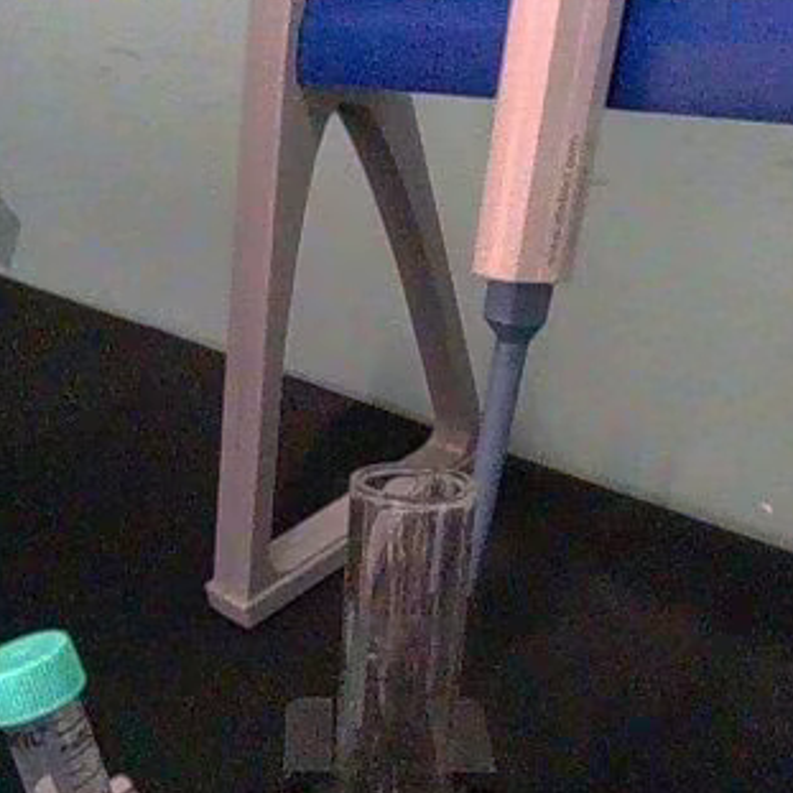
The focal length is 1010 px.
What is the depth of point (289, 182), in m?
0.357
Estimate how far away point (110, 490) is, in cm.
51.5
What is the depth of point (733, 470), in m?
0.433
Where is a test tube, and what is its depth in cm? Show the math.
Position in the image: (409, 513)
Endpoints: (340, 695), (455, 702)
Size in pixels = √((455 − 340)² + (702 − 695)²) = 115 px
Physical size ≈ 1.6 cm
Depth = focal length × physical size / size in pixels = 1010 × 1.6 / 115 = 14.1 cm
